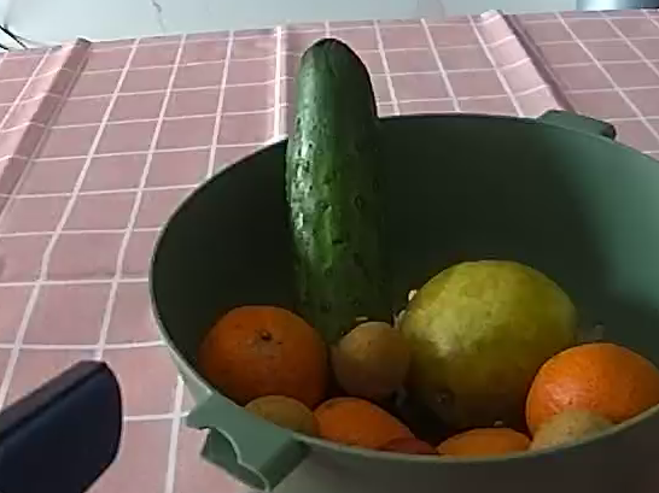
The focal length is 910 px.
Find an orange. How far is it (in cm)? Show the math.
Pixel: (261, 354)
Edges: (198, 354), (327, 354)
Span in the image = 327 - 198 = 129 px
Physical span ≈ 4.2 cm
Depth = focal length * physical span / span in the image = 910 * 4.2 / 129 = 29.6 cm
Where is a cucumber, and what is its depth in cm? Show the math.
Pixel: (333, 188)
Edges: (285, 196), (381, 189)
Span in the image = sqrt((381 - 285)^2 + (196 - 189)^2) = 96 px
Physical span ≈ 3.5 cm
Depth = focal length * physical span / span in the image = 910 * 3.5 / 96 = 33.2 cm
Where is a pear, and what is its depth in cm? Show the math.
Pixel: (490, 338)
Edges: (435, 418), (526, 264)
Span in the image = sqrt((526 - 435)^2 + (418 - 264)^2) = 179 px
Physical span ≈ 6.1 cm
Depth = focal length * physical span / span in the image = 910 * 6.1 / 179 = 31.0 cm
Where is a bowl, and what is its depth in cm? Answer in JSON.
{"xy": [611, 223], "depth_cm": 35.3}
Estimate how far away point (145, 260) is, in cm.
42.3
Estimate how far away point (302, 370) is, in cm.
27.9
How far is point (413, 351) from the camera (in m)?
0.30
